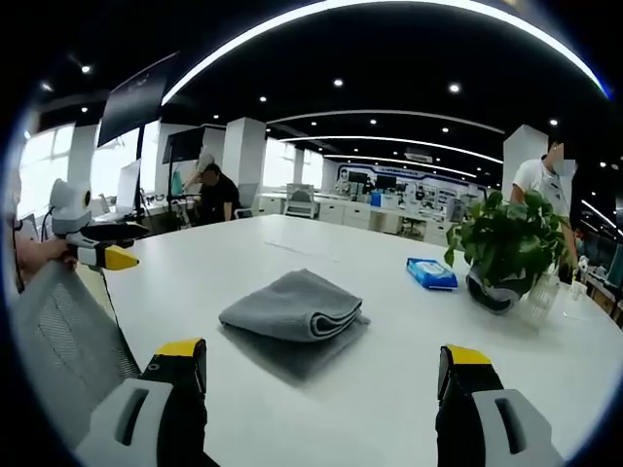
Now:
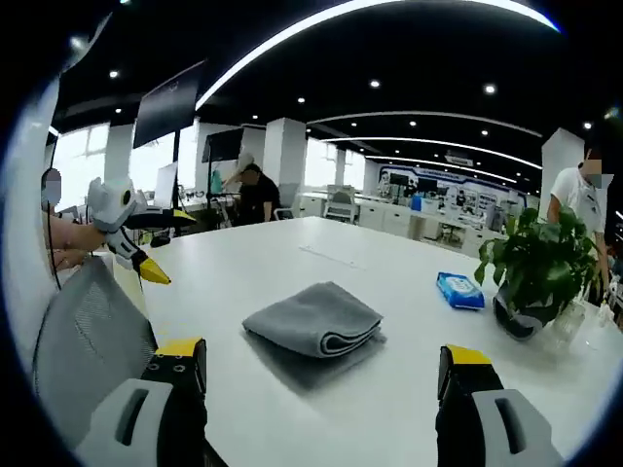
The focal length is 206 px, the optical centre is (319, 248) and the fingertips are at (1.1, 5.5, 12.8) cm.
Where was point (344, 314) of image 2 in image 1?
[326, 297]
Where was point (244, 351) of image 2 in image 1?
[225, 346]
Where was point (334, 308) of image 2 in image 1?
[314, 293]
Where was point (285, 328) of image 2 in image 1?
[269, 315]
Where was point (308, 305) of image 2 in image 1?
[285, 294]
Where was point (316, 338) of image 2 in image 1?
[305, 319]
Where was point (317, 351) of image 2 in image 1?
[307, 334]
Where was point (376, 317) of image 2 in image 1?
[357, 299]
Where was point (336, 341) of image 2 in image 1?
[325, 323]
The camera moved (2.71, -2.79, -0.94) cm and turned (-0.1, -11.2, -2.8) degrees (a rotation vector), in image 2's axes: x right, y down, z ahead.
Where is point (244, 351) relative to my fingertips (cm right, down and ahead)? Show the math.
Match in image 1: (225, 346)
Lens distortion: too large to triangulate
Estimated depth ~ 27.4 cm
Right of the camera ~ -11.6 cm
Down from the camera ~ 16.0 cm
Offset = (right, down, depth) - fingertips = (-11.6, 16.0, 27.4) - (1.1, 5.5, 12.8) = (-12.7, 10.5, 14.6) cm
Between the fingers? no
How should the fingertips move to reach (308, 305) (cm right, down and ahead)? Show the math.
Match in image 1: (285, 294)
Lens distortion: small
With the camera's turn undone = (285, 294) rotated by (0.1, 11.2, 2.8) degrees = (323, 292)
Shift in x = 323 - 308 = 15 px
Pixels from centre = 323 - 319 = 4 px
Depth = (focal length * move right - pixels from centre * move ahead) / shift = (206 * 2.71 - 4 * (-0.94)) / 15 = (558.26 - (-3.76)) / 15 = 562.02 / 15 = 37.5 cm
Right of the camera ~ -2.2 cm
Down from the camera ~ 10.9 cm
Offset = (right, down, depth) - fingertips = (-2.2, 10.9, 37.5) - (1.1, 5.5, 12.8) = (-3.3, 5.4, 24.7) cm
Between the fingers? no
